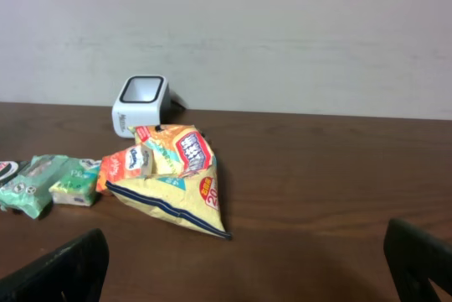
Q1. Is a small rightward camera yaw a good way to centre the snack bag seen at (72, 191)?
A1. no

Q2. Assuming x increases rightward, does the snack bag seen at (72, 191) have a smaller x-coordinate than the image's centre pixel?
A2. yes

